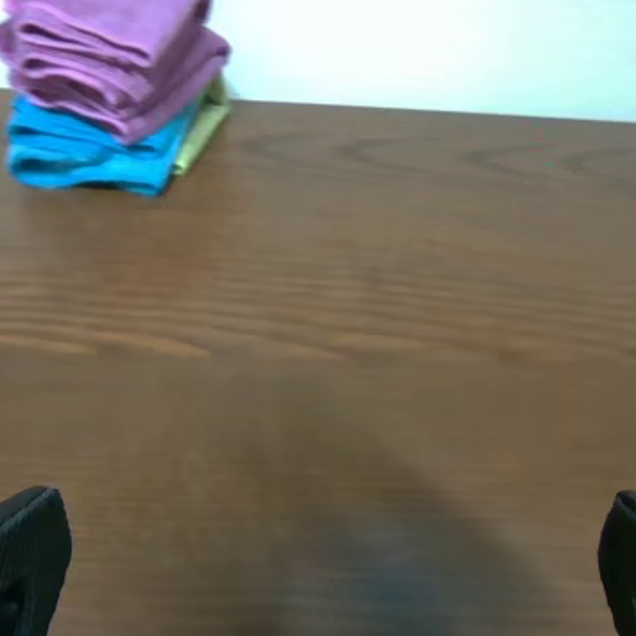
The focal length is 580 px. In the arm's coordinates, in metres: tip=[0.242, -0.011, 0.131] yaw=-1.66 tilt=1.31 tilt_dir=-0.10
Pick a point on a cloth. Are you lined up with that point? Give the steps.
Cloth: pixel (65, 154)
Going straight down, the gripper lands: below the image
Error right in the image ≈ -0.185 m
Error up in the image ≈ 0.339 m
Image right, in the arm's axes = (cos(yaw), sin(yaw)) = (cos(-1.66), sin(-1.66)) = (-0.089, -0.996)
Image up, in the arm's axes = (-sin(yaw), cos(yaw)) = (0.996, -0.089)
Move = error right × image right + error up × image up = -0.185 × (-0.089, -0.996) + 0.339 × (0.996, -0.089) = (0.354, 0.154) m
Target = tip + move = (0.242, -0.011) + (0.354, 0.154) = (0.596, 0.143) m
Distance to move = √(0.354² + 0.154²) = 0.386 m
Lined up (within 0.02 m)? 0.386 ≥ 0.02, so no
